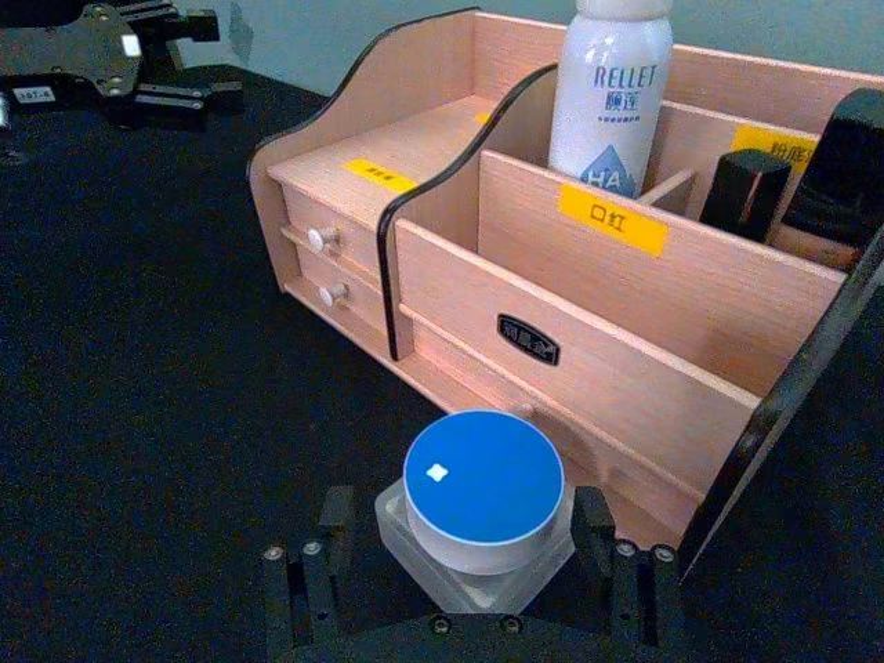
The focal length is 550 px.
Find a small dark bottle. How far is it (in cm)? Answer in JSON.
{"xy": [746, 192], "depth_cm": 20.3}
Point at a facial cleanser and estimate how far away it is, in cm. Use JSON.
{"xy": [612, 97], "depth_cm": 21.3}
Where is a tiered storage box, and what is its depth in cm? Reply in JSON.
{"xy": [594, 333], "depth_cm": 18.6}
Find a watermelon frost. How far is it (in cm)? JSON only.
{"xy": [484, 478], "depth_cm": 18.1}
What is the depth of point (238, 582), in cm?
21.2
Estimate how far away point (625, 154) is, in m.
0.229
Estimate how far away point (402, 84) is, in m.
0.347
